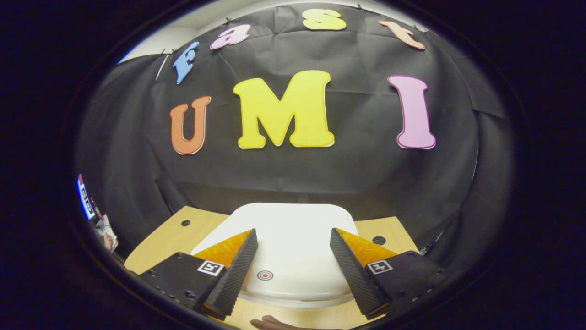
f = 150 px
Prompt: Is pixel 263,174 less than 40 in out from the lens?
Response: Yes

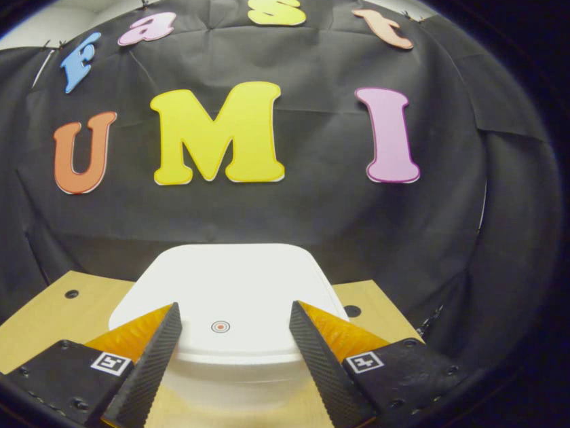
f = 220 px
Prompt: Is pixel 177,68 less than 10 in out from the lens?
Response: No

